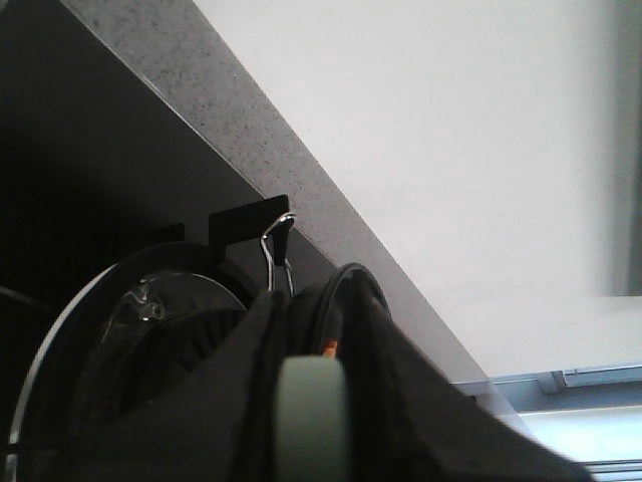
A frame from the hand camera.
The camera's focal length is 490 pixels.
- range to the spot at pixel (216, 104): 13.8 inches
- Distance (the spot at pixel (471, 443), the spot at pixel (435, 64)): 14.0 inches
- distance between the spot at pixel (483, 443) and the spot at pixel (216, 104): 12.6 inches
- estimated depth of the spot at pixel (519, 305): 30.7 inches
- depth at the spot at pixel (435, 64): 15.0 inches
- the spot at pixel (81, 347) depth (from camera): 7.5 inches
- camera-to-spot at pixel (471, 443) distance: 2.5 inches
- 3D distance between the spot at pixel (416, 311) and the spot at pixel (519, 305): 7.3 inches
